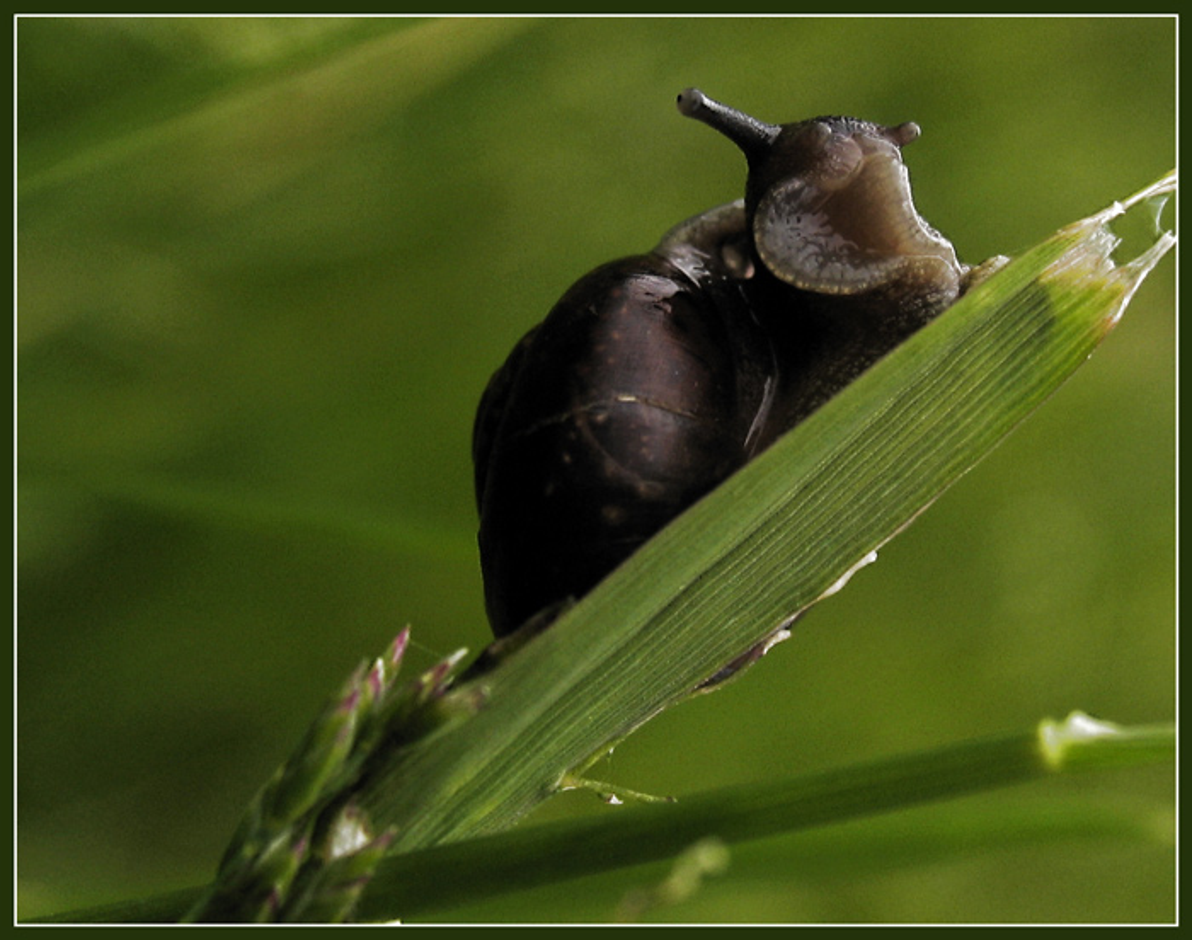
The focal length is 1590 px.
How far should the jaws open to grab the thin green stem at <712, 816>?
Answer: 2 millimeters
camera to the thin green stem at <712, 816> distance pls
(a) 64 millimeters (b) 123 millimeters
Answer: a
